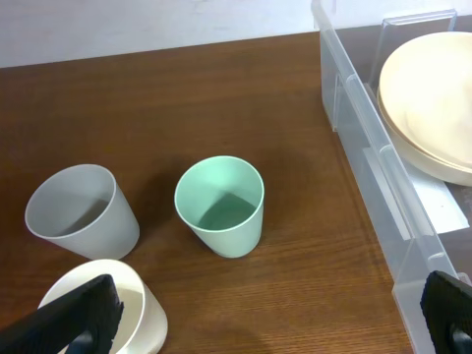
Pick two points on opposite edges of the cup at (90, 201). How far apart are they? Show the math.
Physical size: about 7.7 cm
Opposite edges: (70, 250), (104, 168)
Size in pixels = sqrt((104 - 70)^2 + (250 - 168)^2) = 89 px
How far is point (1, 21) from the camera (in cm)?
49.6
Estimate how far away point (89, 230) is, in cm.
26.2
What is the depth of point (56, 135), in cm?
44.8
